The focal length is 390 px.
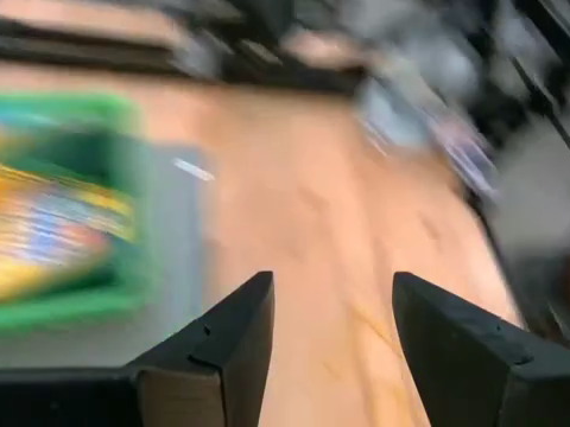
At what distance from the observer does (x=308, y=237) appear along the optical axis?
0.484 metres

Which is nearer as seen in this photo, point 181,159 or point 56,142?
point 56,142

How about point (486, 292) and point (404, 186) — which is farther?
point (404, 186)

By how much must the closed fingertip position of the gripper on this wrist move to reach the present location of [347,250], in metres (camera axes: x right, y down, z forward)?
(0.065, 0.027, 0.375)

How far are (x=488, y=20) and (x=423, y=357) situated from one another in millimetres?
595

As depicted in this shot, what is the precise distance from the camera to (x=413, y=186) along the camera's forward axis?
575 millimetres

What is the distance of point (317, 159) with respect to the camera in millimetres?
565

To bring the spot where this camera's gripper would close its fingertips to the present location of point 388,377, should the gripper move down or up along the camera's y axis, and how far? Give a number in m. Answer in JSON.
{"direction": "down", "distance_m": 0.154}

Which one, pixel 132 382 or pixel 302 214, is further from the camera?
pixel 302 214

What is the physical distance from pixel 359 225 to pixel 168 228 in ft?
0.944

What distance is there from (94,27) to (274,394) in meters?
0.606

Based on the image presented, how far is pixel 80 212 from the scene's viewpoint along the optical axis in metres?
0.213

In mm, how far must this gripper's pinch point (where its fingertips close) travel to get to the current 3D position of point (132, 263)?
142

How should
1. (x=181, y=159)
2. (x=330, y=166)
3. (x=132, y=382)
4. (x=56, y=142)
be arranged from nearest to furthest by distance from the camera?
(x=132, y=382), (x=56, y=142), (x=181, y=159), (x=330, y=166)

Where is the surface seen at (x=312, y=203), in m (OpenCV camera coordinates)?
(0.038, -0.013, 0.518)

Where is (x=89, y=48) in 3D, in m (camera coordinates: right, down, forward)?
(-0.291, -0.248, 0.585)

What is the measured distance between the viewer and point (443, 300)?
83 mm

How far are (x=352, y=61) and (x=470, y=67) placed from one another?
23.3 cm

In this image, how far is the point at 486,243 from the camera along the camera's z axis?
53.7 centimetres

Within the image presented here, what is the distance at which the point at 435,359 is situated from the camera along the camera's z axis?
0.080 m

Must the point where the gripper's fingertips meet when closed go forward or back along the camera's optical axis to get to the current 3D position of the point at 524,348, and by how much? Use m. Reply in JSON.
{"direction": "back", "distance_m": 0.048}

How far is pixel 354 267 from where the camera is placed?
0.472 m

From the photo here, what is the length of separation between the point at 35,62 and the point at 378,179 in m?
0.519

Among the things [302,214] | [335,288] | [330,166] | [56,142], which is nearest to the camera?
[56,142]

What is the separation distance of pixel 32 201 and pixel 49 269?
0.043m

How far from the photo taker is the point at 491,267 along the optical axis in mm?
514

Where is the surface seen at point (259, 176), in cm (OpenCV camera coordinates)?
(-3.4, -5.1, 52.6)
